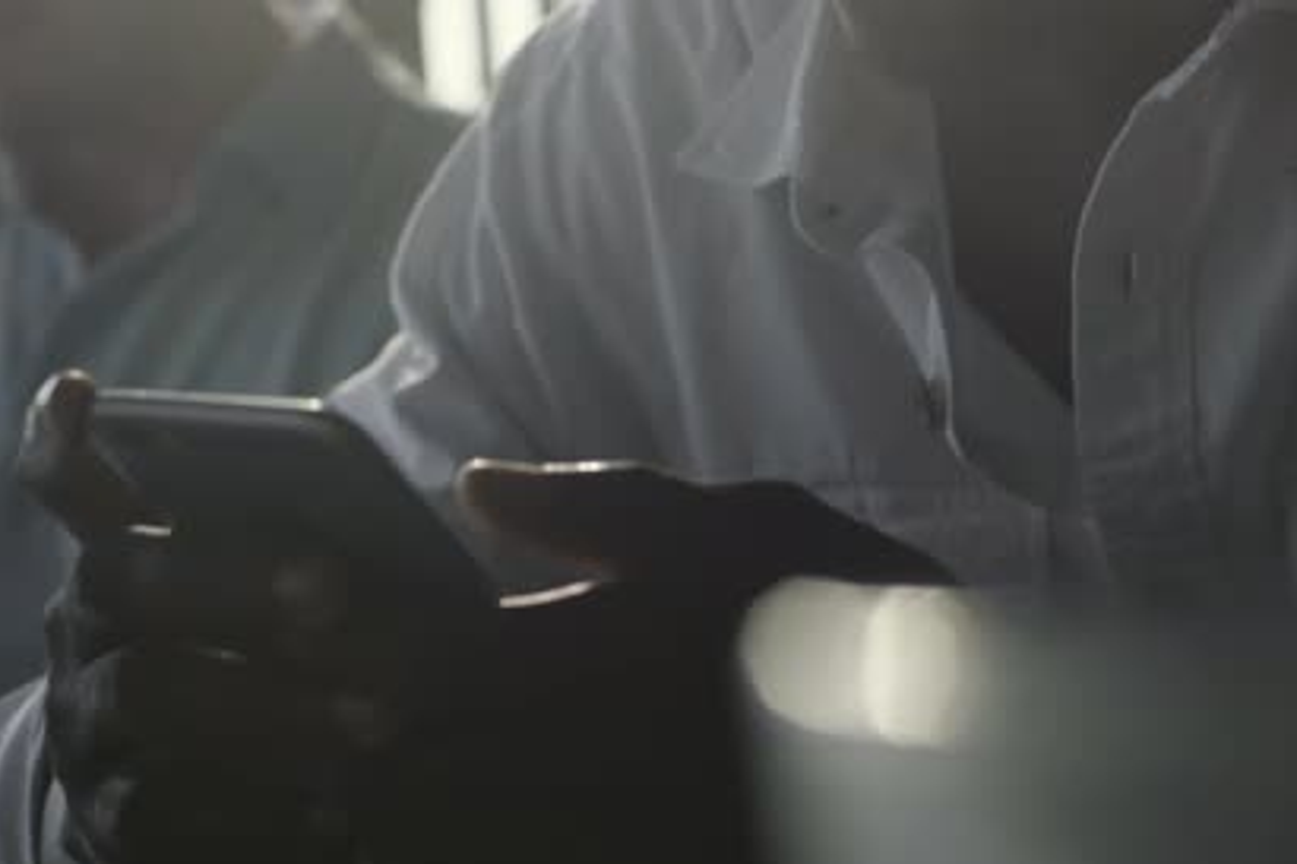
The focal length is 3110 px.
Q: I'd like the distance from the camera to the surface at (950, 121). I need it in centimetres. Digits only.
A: 106.2
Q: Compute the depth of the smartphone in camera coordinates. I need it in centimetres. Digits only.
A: 84.8
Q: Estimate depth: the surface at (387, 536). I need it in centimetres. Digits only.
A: 83.9
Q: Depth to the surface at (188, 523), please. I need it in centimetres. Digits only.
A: 85.8
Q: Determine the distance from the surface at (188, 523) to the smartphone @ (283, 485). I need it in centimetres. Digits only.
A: 3.1
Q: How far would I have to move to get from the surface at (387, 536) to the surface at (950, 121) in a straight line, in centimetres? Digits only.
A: 31.0
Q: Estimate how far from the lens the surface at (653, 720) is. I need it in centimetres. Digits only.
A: 82.9
